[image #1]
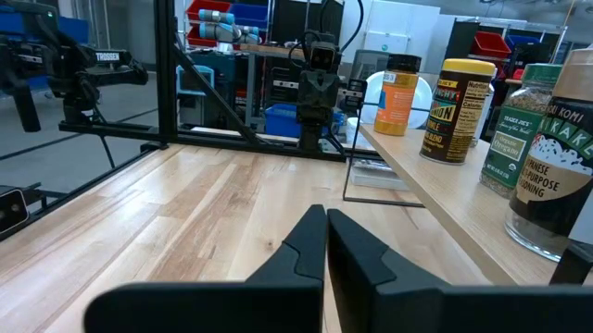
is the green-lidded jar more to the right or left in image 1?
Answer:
right
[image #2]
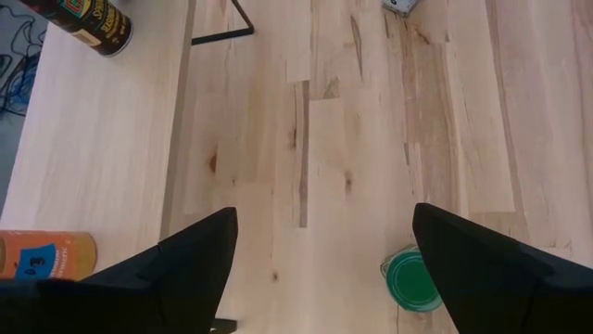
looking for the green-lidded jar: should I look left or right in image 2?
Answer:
right
